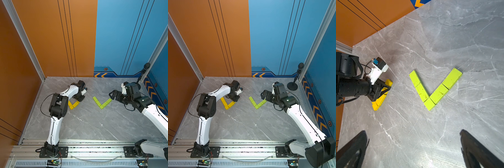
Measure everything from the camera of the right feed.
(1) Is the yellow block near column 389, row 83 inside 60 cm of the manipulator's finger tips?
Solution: yes
